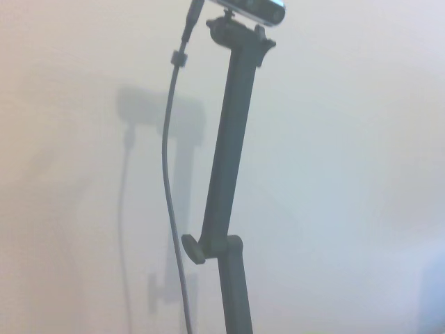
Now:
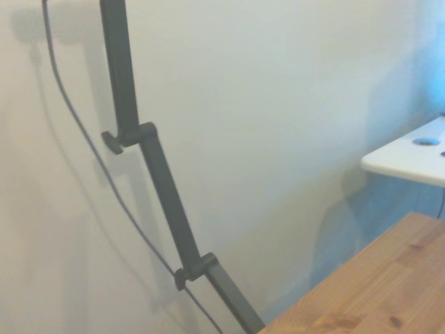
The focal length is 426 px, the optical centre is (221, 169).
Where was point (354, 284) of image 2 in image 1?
out of view
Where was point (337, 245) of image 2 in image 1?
out of view
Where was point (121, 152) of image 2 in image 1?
[202, 262]
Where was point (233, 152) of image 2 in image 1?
[292, 304]
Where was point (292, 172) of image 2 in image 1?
out of view
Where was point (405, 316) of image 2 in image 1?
out of view
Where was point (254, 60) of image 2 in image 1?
[326, 205]
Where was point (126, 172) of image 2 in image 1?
[180, 298]
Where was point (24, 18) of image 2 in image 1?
[131, 98]
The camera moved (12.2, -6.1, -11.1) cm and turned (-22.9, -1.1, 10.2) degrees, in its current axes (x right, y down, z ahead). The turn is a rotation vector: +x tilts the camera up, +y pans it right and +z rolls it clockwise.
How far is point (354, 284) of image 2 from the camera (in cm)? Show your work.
Same point in image 1: out of view, so can't triangulate
Depth ≈ 62.4 cm
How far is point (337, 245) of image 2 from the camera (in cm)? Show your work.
Same point in image 1: out of view, so can't triangulate
Depth ≈ 125.1 cm
